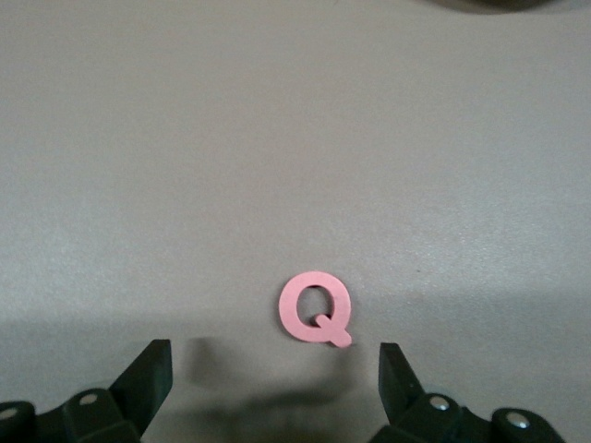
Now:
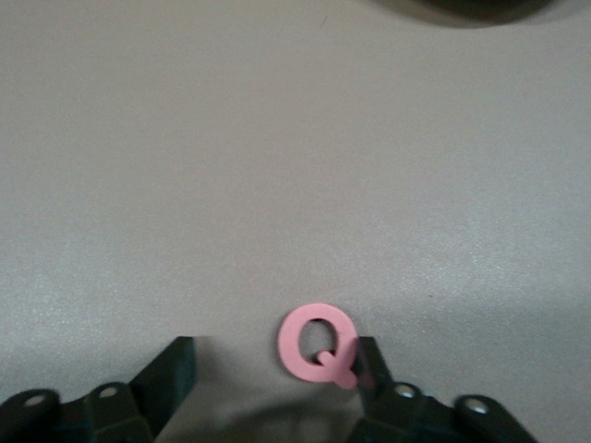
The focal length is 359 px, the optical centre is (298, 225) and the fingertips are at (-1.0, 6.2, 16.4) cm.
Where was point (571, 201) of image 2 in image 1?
[561, 191]
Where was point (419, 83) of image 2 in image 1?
[426, 66]
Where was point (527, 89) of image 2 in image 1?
[531, 80]
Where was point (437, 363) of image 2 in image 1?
[419, 332]
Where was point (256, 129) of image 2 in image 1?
[264, 102]
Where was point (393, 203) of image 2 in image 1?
[391, 182]
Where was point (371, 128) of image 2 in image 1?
[376, 108]
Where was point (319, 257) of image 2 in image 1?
[317, 228]
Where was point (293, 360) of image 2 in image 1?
[292, 323]
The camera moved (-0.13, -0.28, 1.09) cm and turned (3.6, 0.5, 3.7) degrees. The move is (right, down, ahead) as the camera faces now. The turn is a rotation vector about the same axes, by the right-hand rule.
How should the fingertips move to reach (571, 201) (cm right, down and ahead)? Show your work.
In image 1: (561, 191)
Lens distortion: small
With the camera's turn undone = (561, 191) rotated by (-3.6, -0.5, -3.7) degrees = (553, 197)
Shift in x = 553 - 571 = -18 px
Pixels from centre = 553 - 298 = 255 px
Depth = (focal length * move right - pixels from centre * move ahead) / shift = (359 * (-0.13) - 255 * 1.09) / (-18) = (-46.67 - 277.95) / (-18) = -324.62 / (-18) = 18.0 cm
Right of the camera = (x - centre x) * depth / focal length = (571 - 298) * 18.0 / 359 = 13.7 cm
Down from the camera = (y - centre y) * depth / focal length = (201 - 225) * 18.0 / 359 = -1.2 cm
From the fingertips = (right, down, depth) - fingertips = (13.7, -1.2, 18.0) - (-1.0, 6.2, 16.4) = (14.7, -7.4, 1.6) cm
Is that point where the fingertips would close? no
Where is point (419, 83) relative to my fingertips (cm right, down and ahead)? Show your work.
In image 1: (426, 66)
Lens distortion: small
With the camera's turn undone = (426, 66) rotated by (-3.6, -0.5, -3.7) degrees = (410, 85)
Shift in x = 410 - 419 = -9 px, too small to triangulate
Estimated depth ≈ 19.5 cm
Right of the camera = (x - centre x) * depth / focal length = (419 - 298) * 19.5 / 359 = 6.6 cm
Down from the camera = (y - centre y) * depth / focal length = (83 - 225) * 19.5 / 359 = -7.7 cm
From the fingertips = (right, down, depth) - fingertips = (6.6, -7.7, 19.5) - (-1.0, 6.2, 16.4) = (7.6, -13.9, 3.1) cm
Is that point where the fingertips would close? no
